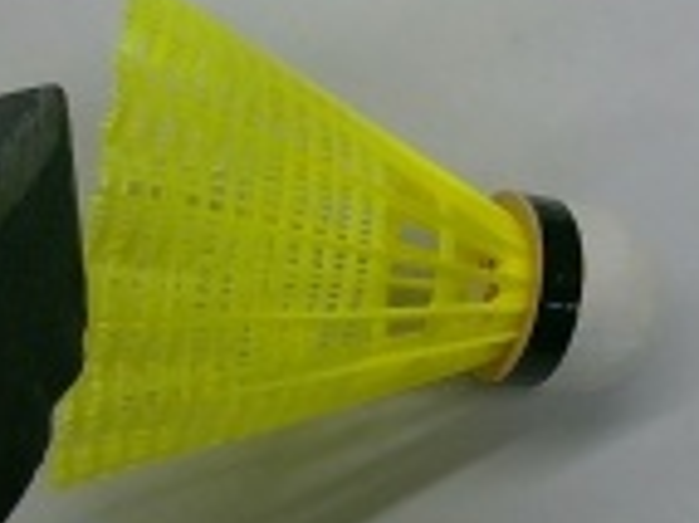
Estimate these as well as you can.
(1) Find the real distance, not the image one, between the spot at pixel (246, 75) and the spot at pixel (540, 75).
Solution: ~6.7cm
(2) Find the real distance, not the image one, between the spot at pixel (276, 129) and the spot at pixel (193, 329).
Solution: ~2.7cm
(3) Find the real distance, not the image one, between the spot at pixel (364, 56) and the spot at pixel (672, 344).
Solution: ~6.8cm
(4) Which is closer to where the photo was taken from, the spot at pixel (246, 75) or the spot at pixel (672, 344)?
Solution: The spot at pixel (246, 75)
